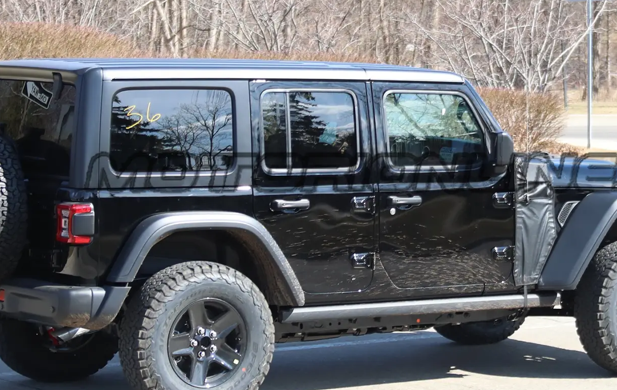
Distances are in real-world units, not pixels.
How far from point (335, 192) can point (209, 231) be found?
74cm

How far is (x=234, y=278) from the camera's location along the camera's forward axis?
22.0 ft

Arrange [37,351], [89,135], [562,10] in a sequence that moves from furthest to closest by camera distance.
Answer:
[562,10] > [37,351] > [89,135]

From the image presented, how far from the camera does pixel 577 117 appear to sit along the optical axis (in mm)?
35111

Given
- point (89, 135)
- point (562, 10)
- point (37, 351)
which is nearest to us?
point (89, 135)

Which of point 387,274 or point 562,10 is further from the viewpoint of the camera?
point 562,10

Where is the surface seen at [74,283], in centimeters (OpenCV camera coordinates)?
(-119, 45, 647)

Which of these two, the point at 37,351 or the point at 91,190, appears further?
the point at 37,351

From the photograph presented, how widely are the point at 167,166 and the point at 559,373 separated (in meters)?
3.05

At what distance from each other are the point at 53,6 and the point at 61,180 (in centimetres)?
1677

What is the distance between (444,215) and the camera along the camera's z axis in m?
7.32

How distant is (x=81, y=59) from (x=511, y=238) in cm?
271

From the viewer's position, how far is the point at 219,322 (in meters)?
6.75

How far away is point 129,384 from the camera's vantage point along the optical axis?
6.71 meters

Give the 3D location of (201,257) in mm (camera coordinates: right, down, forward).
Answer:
(-583, 339, 6934)

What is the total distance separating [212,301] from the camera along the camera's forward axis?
670cm

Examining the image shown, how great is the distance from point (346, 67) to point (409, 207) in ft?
2.87

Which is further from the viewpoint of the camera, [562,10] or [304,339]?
[562,10]

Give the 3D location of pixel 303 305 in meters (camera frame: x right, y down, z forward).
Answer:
(-0.03, 0.61, 6.98)

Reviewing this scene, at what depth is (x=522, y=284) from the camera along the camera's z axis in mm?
7595

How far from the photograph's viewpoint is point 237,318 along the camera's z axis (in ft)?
22.2

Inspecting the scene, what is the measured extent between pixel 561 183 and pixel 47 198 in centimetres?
316

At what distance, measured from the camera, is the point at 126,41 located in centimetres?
1963
